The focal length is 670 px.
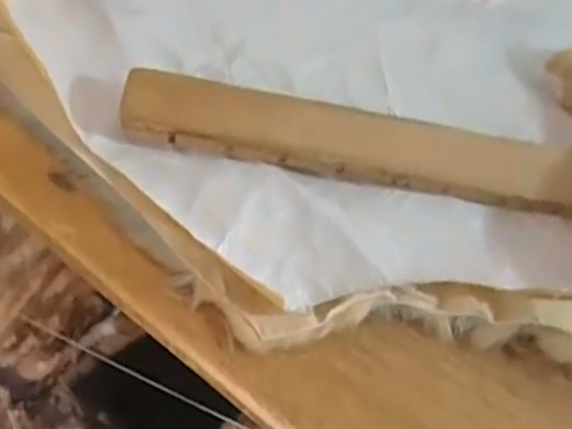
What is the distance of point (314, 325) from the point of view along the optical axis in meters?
0.371

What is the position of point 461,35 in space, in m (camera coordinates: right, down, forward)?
(0.117, -0.121, 0.533)

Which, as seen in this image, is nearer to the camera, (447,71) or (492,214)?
(492,214)

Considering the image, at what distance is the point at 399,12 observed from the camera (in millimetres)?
537

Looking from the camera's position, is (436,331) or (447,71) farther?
(447,71)

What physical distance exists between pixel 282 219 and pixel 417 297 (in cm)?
8.6

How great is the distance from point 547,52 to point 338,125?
0.185 meters

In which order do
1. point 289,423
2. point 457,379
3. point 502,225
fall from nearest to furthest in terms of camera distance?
1. point 289,423
2. point 457,379
3. point 502,225

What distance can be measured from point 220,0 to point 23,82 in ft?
0.490

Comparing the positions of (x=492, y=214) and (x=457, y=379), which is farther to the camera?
(x=492, y=214)

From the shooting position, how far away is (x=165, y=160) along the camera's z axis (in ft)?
1.349

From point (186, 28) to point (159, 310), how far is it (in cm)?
20.2

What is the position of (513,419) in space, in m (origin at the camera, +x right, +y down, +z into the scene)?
(0.119, 0.111, 0.377)

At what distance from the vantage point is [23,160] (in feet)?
1.301

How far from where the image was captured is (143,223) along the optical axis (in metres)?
0.384

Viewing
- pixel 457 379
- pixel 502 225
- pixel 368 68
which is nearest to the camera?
pixel 457 379

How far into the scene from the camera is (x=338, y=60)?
48.8cm

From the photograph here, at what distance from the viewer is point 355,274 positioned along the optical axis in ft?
1.260

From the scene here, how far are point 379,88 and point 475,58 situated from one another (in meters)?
0.085

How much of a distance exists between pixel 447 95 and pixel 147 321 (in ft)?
0.833

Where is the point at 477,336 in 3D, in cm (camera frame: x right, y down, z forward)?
(10.3, 7.0, 39.6)

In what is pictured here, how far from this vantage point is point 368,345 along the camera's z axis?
0.381 m

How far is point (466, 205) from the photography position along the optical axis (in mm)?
435
